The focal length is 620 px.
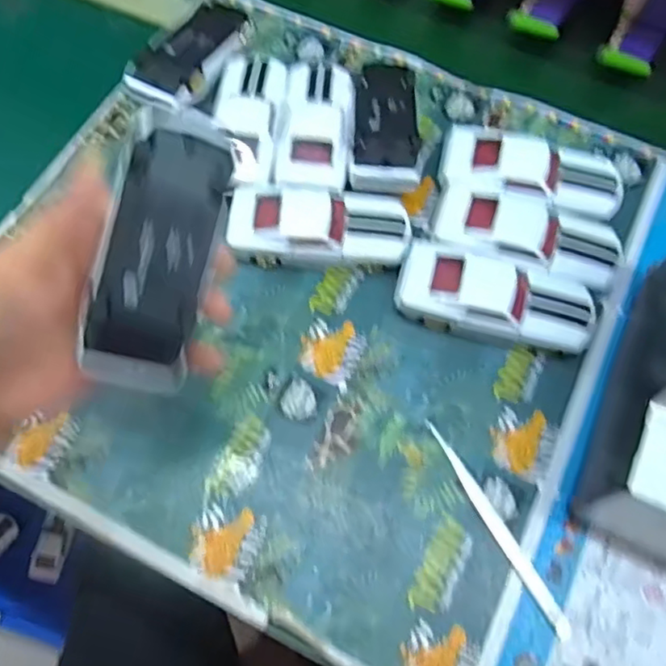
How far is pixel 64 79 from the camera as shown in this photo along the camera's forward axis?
1.825ft

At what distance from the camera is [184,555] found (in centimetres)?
37.4

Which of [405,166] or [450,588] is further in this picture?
[405,166]

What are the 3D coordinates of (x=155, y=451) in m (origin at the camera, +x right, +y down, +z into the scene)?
(-0.116, 0.078, 0.396)

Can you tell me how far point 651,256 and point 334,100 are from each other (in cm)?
26.8

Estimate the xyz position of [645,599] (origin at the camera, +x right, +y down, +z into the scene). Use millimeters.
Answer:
(184, 158, 381)

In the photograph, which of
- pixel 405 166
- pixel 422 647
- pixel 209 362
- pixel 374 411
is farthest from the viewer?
pixel 405 166

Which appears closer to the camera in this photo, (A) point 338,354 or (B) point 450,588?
(B) point 450,588

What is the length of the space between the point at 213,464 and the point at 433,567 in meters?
0.149

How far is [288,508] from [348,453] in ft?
0.171

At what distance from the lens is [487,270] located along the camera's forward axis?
0.425 meters

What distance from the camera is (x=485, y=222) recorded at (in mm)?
446

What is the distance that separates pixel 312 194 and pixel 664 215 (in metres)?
0.277

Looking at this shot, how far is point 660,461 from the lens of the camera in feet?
1.090

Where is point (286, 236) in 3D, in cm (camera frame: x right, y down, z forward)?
(-3.3, -6.7, 42.9)

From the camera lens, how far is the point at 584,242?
17.80 inches

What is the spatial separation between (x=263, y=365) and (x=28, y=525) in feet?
2.751

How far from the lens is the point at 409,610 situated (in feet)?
1.209

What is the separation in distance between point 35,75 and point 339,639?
533 mm

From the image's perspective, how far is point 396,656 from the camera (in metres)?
0.357

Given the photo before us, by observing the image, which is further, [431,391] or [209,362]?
[431,391]

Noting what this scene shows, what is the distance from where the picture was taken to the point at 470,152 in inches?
18.72

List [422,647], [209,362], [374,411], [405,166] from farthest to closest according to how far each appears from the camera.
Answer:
1. [405,166]
2. [374,411]
3. [422,647]
4. [209,362]
